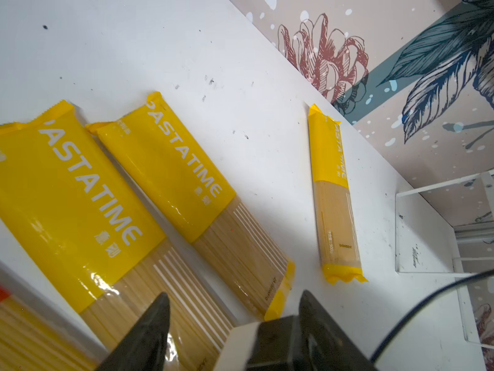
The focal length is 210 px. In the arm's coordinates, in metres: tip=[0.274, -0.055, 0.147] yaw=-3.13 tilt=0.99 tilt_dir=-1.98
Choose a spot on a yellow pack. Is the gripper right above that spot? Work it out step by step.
Yellow pack: at (44, 175)
Where the gripper would land: (164, 289)
Gap right in the picture ≈ -0.102 m
Gap up in the picture ≈ 0.079 m
Picture right, in the arm's axes = (cos(yaw), sin(yaw)) = (cos(-3.13), sin(-3.13)) = (-1.000, -0.012)
Picture up, in the arm's axes = (-sin(yaw), cos(yaw)) = (0.012, -1.000)
Move = gap right × picture right + gap up × picture up = -0.102 × (-1.000, -0.012) + 0.079 × (0.012, -1.000) = (0.103, -0.078) m
New position = tip + move = (0.274, -0.055) + (0.103, -0.078) = (0.377, -0.133) m
Distance to move = √(0.103² + (-0.078)²) = 0.129 m
Lined up (within 0.02 m)? 0.129 ≥ 0.02, so no
